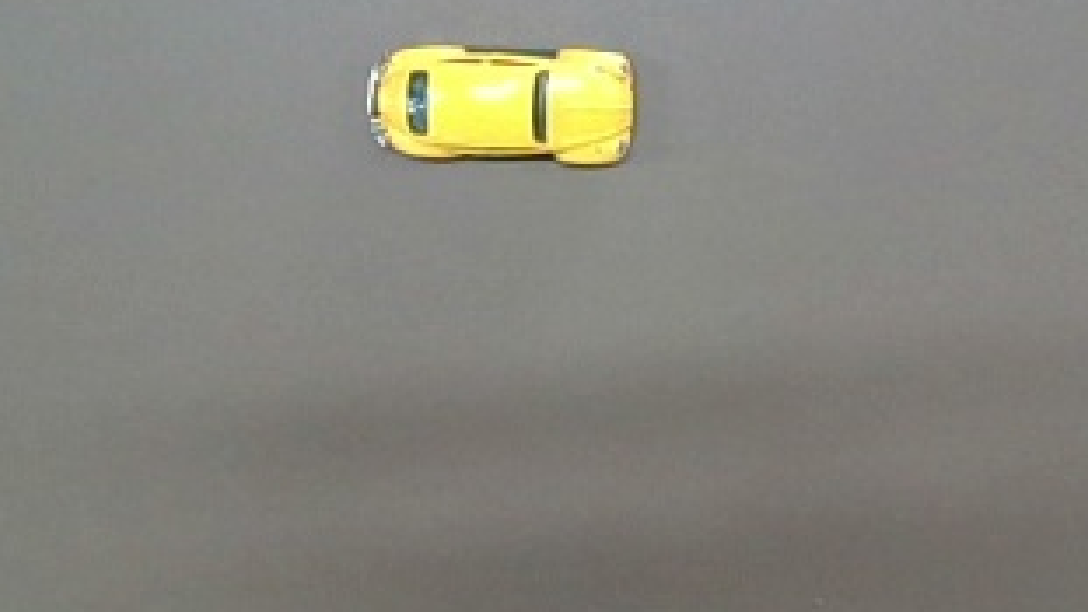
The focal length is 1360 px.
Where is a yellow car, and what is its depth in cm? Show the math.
Pixel: (442, 99)
Edges: (369, 106), (631, 106)
Size in pixels = 631 - 369 = 262 px
True size: about 10.9 cm
Depth = focal length * true size / size in pixels = 1360 * 10.9 / 262 = 56.6 cm
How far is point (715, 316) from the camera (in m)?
0.593
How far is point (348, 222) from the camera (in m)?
0.584
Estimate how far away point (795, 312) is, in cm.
59.4
